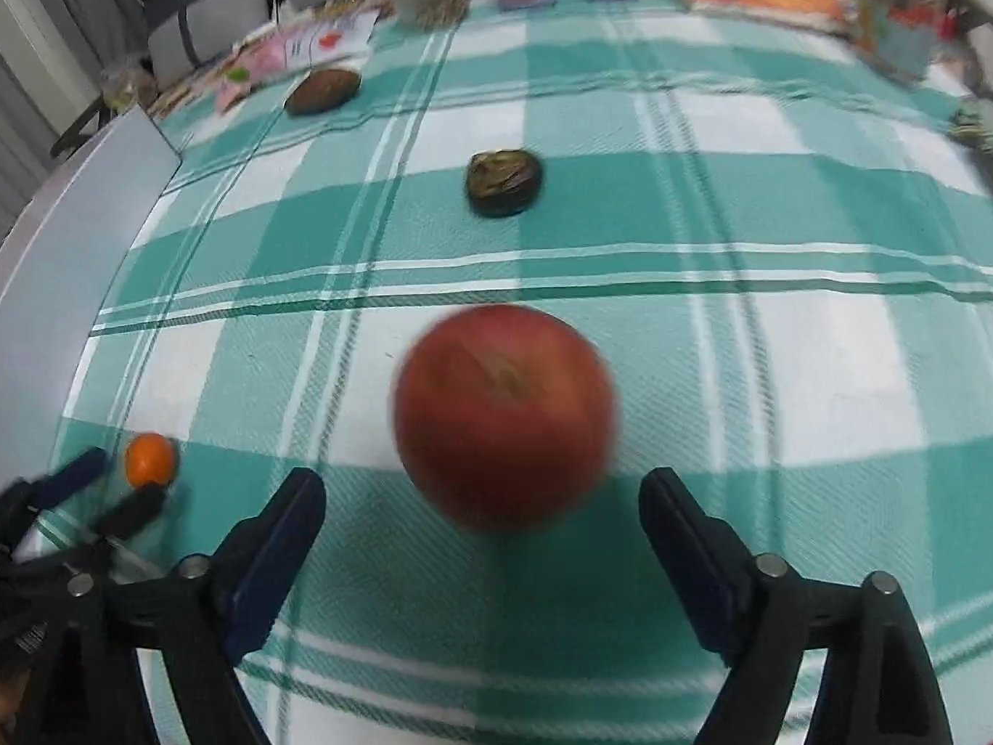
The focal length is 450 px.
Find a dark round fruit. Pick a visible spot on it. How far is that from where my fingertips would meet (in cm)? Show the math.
Where the fingertips would meet: pixel (482, 475), depth ~ 12.9 cm
Dark round fruit: pixel (506, 181), depth ~ 20.2 cm
Ahead = object depth - fingertip depth = 20.2 - 12.9 = 7.3 cm
Right of the fingertips ~ 1.2 cm
Down from the fingertips ~ -11.8 cm
Straight-line distance = sqrt(ahead**2 + right**2 + down**2) = sqrt(7.3**2 + 1.2**2 + (-11.8)**2) = 13.9 cm
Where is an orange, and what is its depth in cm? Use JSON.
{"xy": [150, 457], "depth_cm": 17.5}
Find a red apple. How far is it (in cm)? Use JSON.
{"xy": [506, 416], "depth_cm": 9.8}
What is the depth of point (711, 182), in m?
0.20
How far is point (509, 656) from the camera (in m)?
0.12
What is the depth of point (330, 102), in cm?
32.9
